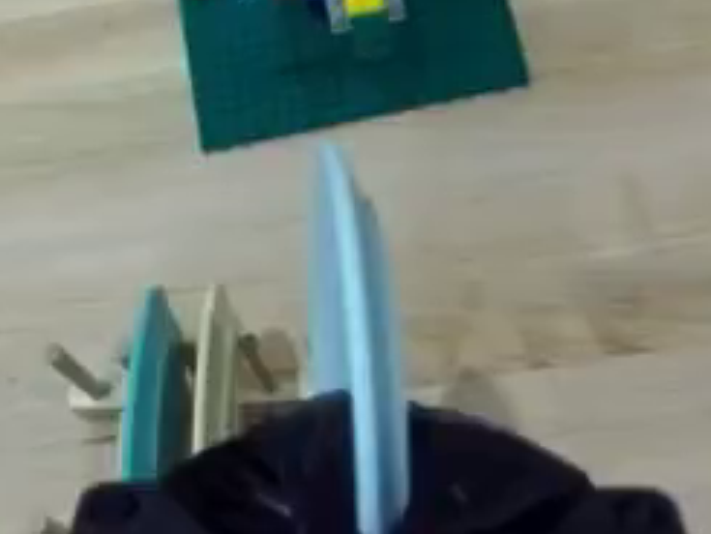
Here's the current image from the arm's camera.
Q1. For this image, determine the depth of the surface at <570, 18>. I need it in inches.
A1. 20.9 in

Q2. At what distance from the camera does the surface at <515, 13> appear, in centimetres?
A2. 53.5 cm

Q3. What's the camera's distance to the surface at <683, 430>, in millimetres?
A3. 444 mm

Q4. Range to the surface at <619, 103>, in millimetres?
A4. 509 mm

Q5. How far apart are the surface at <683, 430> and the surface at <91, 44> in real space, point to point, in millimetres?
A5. 346 mm

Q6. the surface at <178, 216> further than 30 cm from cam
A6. yes

